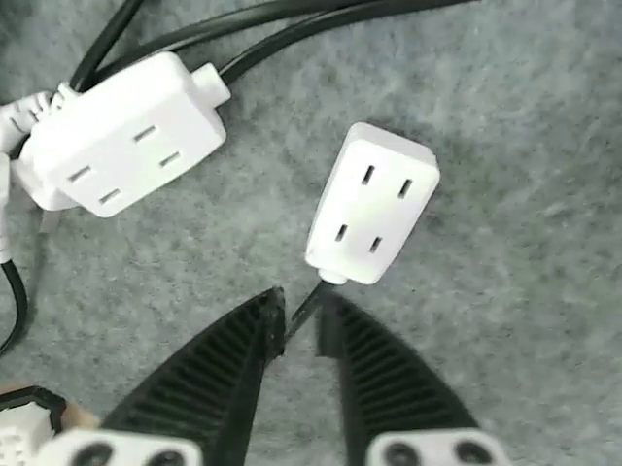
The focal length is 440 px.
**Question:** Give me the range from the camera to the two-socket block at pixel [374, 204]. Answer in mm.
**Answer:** Approximately 139 millimetres.

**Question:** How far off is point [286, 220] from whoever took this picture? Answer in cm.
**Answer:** It's about 16.7 centimetres away.

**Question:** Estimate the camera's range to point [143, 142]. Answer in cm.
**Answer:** 13.0 centimetres.

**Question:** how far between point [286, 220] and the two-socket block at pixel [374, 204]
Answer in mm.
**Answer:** Estimated: 42 millimetres.

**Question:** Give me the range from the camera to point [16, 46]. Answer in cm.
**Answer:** Somewhere near 14.1 centimetres.

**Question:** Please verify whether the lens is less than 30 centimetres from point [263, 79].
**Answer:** yes

